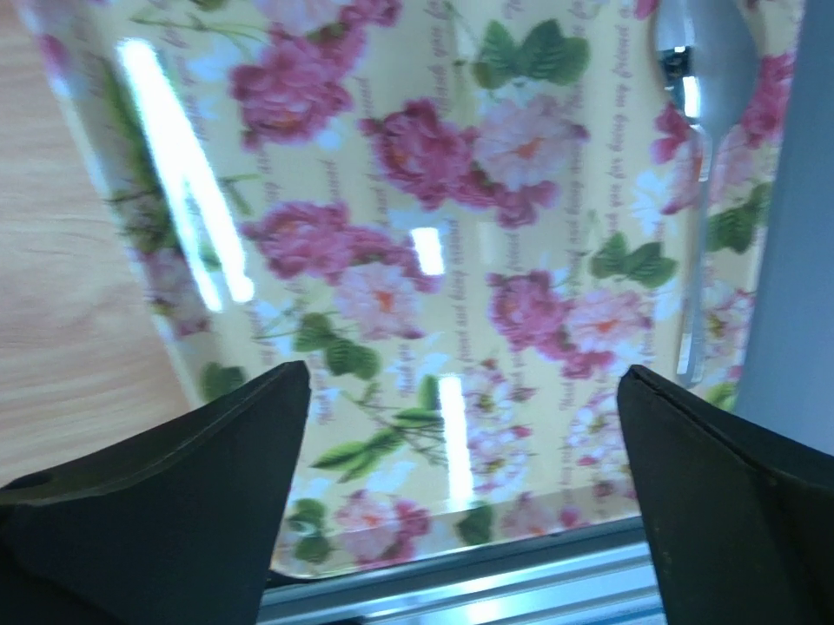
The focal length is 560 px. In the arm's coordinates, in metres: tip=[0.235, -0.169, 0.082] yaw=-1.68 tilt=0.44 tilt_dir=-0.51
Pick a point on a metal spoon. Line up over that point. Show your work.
Metal spoon: pixel (705, 44)
Going straight down, the gripper lands at: (429, 279)
Error right in the image: about 0.091 m
Error up in the image: about 0.077 m
Image right, in the arm's axes = (cos(yaw), sin(yaw)) = (cos(-1.68), sin(-1.68)) = (-0.109, -0.994)
Image up, in the arm's axes = (-sin(yaw), cos(yaw)) = (0.994, -0.109)
Move = error right * image right + error up * image up = 0.091 * (-0.109, -0.994) + 0.077 * (0.994, -0.109) = (0.067, -0.099) m
Goal = tip + move = (0.235, -0.169) + (0.067, -0.099) = (0.302, -0.268) m
Length of the move = sqrt(0.067^2 + (-0.099)^2) = 0.120 m
Lined up already (within 0.02 m)? 0.120 >= 0.02, so no
